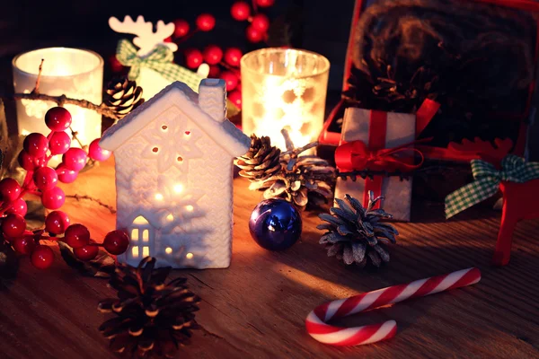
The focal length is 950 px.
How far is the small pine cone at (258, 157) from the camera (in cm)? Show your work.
Edges: (253, 133), (253, 180)
True span: about 3.1 cm
Apparent span = 180 - 133 = 47 px
Distance from the camera = focal length * true span / apparent span = 950 * 3.1 / 47 = 62.7 cm
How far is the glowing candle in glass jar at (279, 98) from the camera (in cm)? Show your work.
Edges: (283, 48), (283, 149)
True span: about 7.4 cm
Apparent span = 149 - 48 = 101 px
Distance from the camera = focal length * true span / apparent span = 950 * 7.4 / 101 = 69.6 cm
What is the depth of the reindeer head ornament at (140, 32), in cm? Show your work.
Edges: (110, 28), (174, 24)
True span: about 4.8 cm
Apparent span = sqrt((174 - 110)^2 + (28 - 24)^2) = 64 px
Distance from the camera = focal length * true span / apparent span = 950 * 4.8 / 64 = 71.2 cm
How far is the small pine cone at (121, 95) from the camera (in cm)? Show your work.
Edges: (107, 107), (136, 82)
True span: about 2.5 cm
Apparent span = sqrt((136 - 107)^2 + (107 - 82)^2) = 38 px
Distance from the camera = focal length * true span / apparent span = 950 * 2.5 / 38 = 62.5 cm
